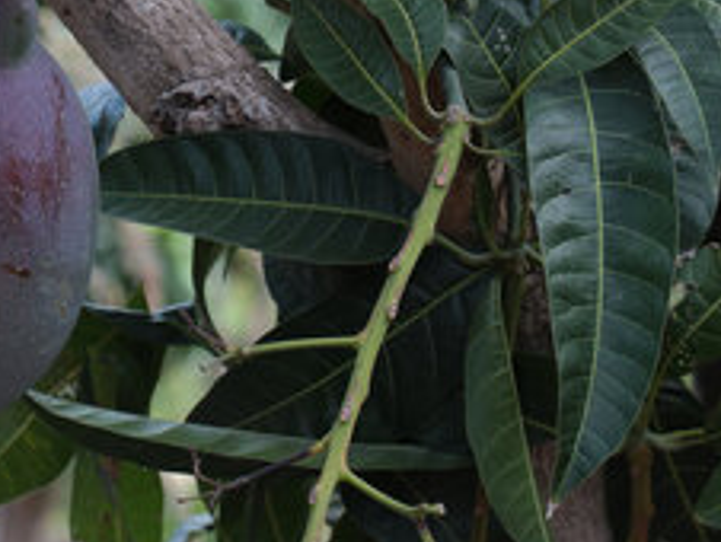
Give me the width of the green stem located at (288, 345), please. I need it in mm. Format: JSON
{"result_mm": 4}
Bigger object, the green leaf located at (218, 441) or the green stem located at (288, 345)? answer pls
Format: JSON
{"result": "green leaf"}
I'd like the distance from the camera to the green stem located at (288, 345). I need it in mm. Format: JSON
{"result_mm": 1144}
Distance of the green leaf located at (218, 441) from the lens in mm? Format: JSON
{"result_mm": 1180}
